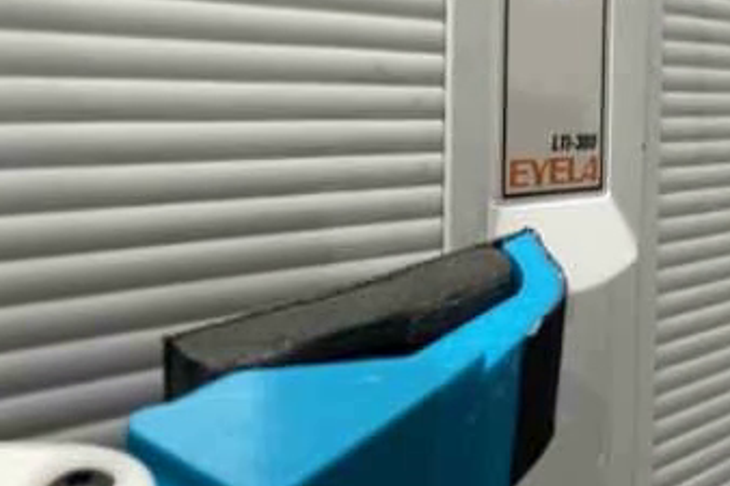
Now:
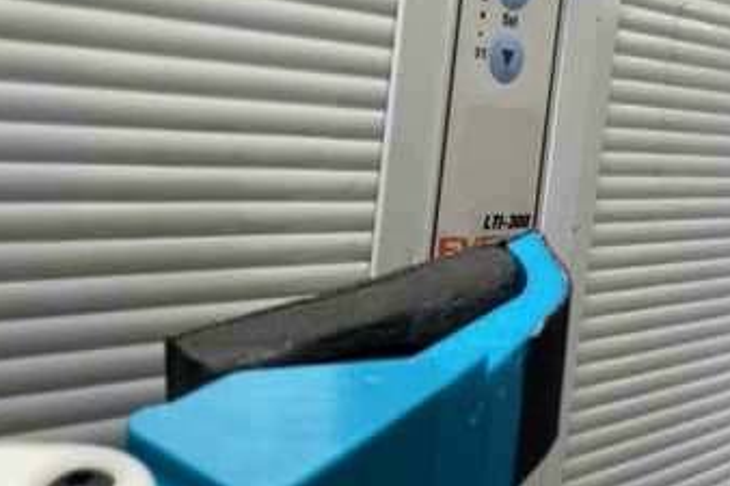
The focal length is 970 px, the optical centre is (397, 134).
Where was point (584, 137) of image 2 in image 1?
[641, 53]
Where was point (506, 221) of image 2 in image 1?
[573, 141]
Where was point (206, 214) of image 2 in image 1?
[272, 135]
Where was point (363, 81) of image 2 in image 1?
out of view
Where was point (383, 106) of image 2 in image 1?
[442, 15]
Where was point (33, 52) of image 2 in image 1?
out of view
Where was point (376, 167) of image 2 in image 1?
[441, 82]
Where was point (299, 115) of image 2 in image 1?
[357, 26]
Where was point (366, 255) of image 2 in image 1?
[437, 179]
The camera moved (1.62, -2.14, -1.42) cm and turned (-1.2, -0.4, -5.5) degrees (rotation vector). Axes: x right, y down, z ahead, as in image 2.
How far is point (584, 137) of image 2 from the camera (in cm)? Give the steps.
In image 1: (641, 53)
Lens distortion: small
Without the rotation = (641, 53) rotated by (1.2, 0.4, 5.5) degrees = (656, 57)
Disparity in y = 57 - 137 = -80 px
Pixels from centre = 57 - 134 = -77 px
Depth = (focal length * move down - pixels from centre * move ahead) / disparity = (970 * (-2.14) - (-77) * (-1.42)) / (-80) = (-2075.8 - 109.34) / (-80) = -2185.14 / (-80) = 27.3 cm
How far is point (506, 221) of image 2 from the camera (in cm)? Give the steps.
In image 1: (573, 141)
Lens distortion: small
Without the rotation = (573, 141) rotated by (1.2, 0.4, 5.5) degrees = (579, 138)
Disparity in y = 138 - 221 = -83 px
Pixels from centre = 138 - 134 = 4 px
Depth = (focal length * move down - pixels from centre * move ahead) / disparity = (970 * (-2.14) - 4 * (-1.42)) / (-83) = (-2075.8 - (-5.68)) / (-83) = -2070.12 / (-83) = 24.9 cm
